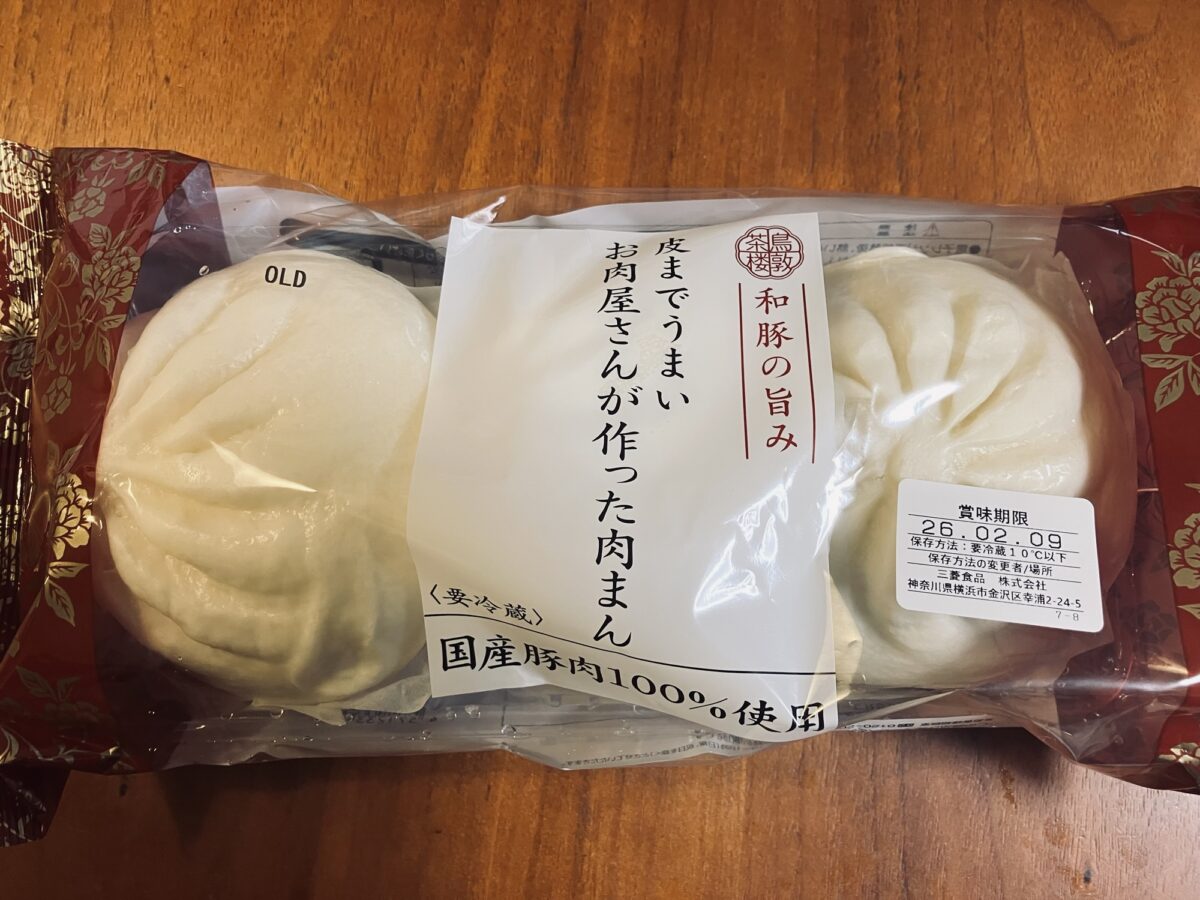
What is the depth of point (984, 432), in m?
0.194
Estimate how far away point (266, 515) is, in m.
0.193
